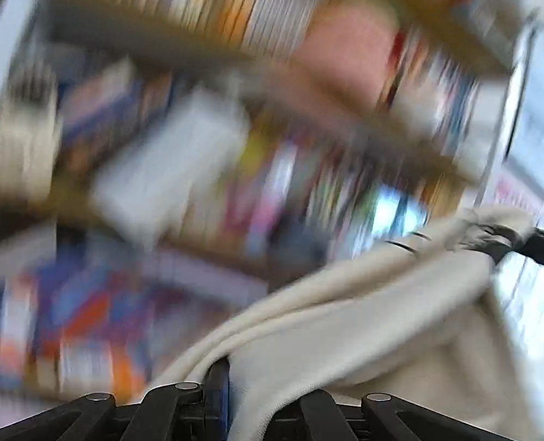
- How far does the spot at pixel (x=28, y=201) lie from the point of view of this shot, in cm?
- Approx. 46.5 centimeters
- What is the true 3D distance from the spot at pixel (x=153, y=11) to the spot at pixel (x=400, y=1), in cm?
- Approx. 46.0 centimeters
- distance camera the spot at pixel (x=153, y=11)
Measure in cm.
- Approx. 48.3 centimeters
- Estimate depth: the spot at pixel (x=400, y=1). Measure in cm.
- Approx. 66.8 centimeters
